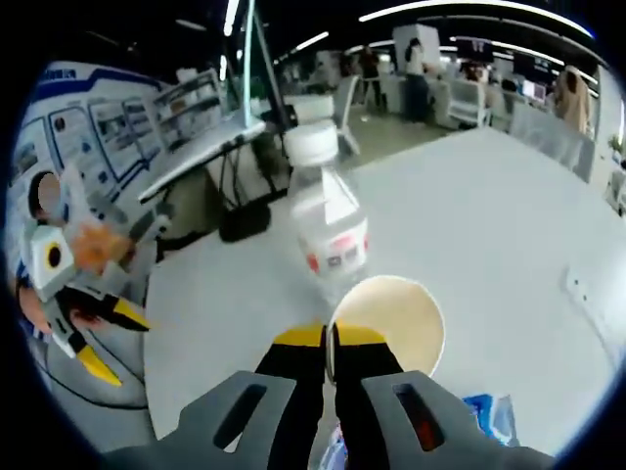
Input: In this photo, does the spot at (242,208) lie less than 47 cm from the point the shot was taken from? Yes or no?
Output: yes
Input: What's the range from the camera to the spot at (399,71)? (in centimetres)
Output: The spot at (399,71) sits about 253.4 cm away.
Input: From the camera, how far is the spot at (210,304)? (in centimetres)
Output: Its depth is about 23.8 cm.
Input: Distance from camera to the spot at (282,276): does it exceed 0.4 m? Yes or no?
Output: no
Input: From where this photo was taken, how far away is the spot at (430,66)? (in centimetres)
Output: About 200.6 cm.
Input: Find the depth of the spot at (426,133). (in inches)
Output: About 97.3 in.
